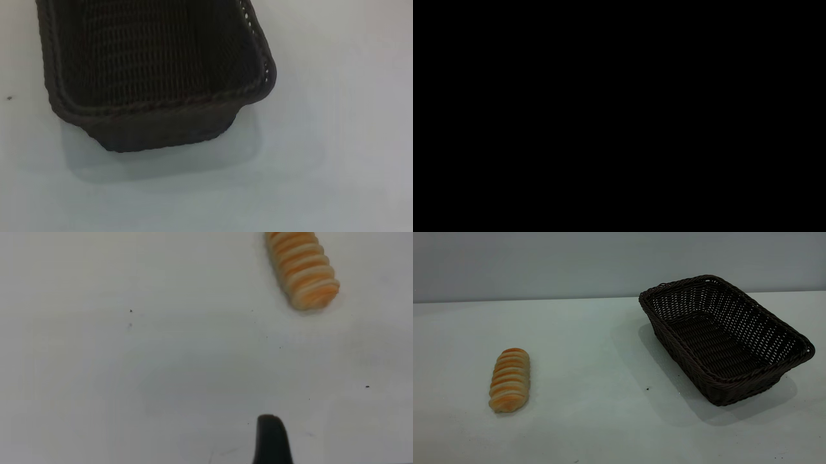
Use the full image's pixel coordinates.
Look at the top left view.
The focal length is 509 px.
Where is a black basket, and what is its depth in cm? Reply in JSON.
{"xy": [154, 119], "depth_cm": 41.6}
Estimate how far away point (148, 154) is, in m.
0.518
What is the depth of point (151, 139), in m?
0.481
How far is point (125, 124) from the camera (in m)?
0.422
